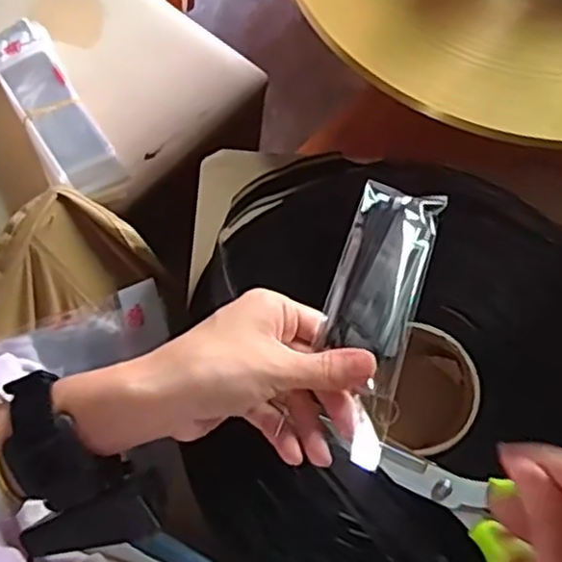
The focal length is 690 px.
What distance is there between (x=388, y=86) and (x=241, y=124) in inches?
10.92

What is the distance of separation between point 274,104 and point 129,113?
19.24 inches

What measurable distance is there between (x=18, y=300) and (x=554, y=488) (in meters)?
0.351

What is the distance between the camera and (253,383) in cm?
33.7

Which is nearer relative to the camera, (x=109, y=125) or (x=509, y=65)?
(x=509, y=65)

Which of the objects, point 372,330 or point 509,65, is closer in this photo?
point 372,330

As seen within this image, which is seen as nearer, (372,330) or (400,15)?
(372,330)

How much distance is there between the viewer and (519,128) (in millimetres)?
475

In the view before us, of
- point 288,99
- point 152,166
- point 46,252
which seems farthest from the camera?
point 288,99

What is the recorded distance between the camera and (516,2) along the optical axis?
508 mm

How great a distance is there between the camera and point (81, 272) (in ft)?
1.616

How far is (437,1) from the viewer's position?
50.8cm

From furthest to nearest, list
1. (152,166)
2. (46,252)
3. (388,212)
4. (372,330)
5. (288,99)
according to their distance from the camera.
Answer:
1. (288,99)
2. (152,166)
3. (46,252)
4. (388,212)
5. (372,330)

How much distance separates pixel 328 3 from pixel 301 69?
69.8cm

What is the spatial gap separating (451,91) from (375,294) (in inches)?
7.09

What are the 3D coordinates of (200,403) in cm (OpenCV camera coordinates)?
(-3.8, 5.7, 33.1)

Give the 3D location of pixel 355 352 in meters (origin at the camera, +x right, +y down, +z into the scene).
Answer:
(0.037, 0.035, 0.359)

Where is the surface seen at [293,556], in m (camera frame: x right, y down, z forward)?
(0.006, 0.160, 0.422)

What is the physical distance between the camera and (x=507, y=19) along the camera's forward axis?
19.73 inches

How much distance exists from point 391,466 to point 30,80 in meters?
0.476

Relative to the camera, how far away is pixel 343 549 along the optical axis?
1.384 feet

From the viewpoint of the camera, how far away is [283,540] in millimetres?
423

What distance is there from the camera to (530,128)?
0.475m
